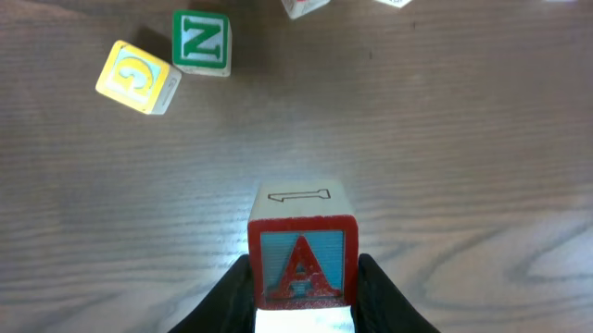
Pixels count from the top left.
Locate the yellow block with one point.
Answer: column 137, row 76
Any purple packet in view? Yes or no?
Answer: No.
